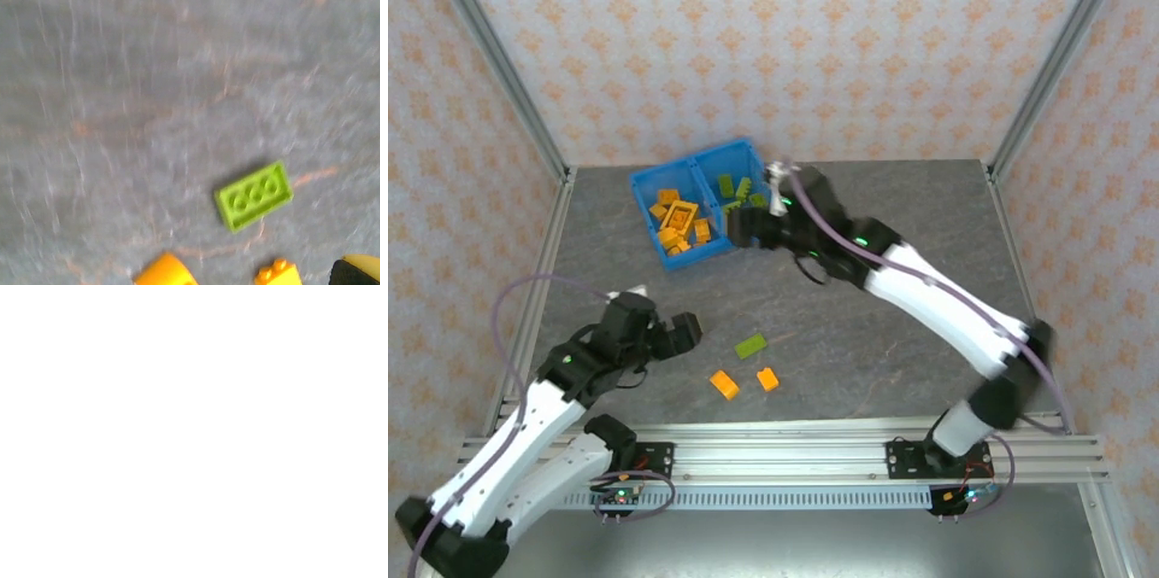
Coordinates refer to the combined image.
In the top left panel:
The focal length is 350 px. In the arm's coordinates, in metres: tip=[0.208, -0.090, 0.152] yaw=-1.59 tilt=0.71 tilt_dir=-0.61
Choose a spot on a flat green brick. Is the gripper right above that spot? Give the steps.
Flat green brick: pixel (254, 195)
Spot straight below the gripper: (65, 221)
Error right in the picture ≈ 0.144 m
Error up in the picture ≈ 0.014 m
Picture right, in the arm's axes = (cos(yaw), sin(yaw)) = (cos(-1.59), sin(-1.59)) = (-0.019, -1.000)
Picture up, in the arm's axes = (-sin(yaw), cos(yaw)) = (1.000, -0.019)
Move = error right × picture right + error up × picture up = 0.144 × (-0.019, -1.000) + 0.014 × (1.000, -0.019) = (0.011, -0.144) m
New position = tip + move = (0.208, -0.090) + (0.011, -0.144) = (0.219, -0.234) m
Distance to move = √(0.011² + (-0.144)²) = 0.144 m
Lined up (within 0.02 m)? 0.144 ≥ 0.02, so no
